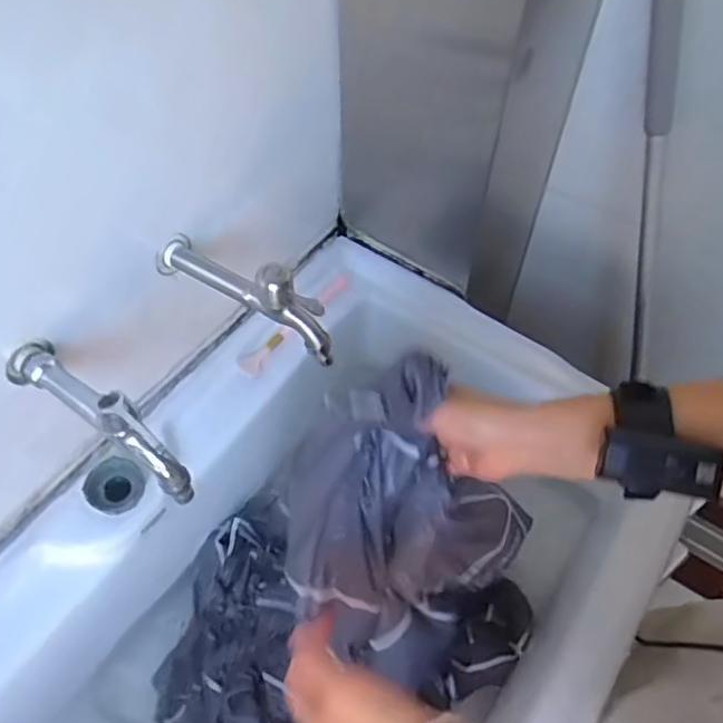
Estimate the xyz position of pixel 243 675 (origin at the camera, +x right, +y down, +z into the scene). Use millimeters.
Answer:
(-117, 312, 637)

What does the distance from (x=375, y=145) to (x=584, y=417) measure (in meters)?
0.664

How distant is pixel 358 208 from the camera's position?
1.032 metres

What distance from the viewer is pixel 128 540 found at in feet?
1.967

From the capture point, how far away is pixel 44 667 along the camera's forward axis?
654 mm

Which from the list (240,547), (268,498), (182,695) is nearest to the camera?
(182,695)

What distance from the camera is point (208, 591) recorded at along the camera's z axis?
2.293 ft

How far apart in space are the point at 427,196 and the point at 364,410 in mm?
708

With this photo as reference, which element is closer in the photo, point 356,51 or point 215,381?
point 215,381

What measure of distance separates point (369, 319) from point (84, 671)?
1.605ft

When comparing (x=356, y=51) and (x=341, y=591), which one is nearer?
(x=341, y=591)

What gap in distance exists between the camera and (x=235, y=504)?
2.596 ft

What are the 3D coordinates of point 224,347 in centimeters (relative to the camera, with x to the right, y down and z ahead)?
(-15.3, -1.6, 72.0)

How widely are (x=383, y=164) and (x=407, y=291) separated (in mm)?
311

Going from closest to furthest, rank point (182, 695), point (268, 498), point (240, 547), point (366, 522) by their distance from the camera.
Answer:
point (366, 522) → point (182, 695) → point (240, 547) → point (268, 498)

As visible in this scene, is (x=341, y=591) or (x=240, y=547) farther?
(x=240, y=547)

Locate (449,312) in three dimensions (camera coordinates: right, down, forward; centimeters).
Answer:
(10.6, -5.9, 76.8)

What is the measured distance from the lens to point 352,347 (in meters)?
0.788

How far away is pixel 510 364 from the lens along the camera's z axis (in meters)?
0.755

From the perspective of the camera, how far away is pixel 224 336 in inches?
28.30

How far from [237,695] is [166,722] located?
0.076 meters

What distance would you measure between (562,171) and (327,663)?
0.699 m

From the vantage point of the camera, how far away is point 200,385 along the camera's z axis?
0.683 m
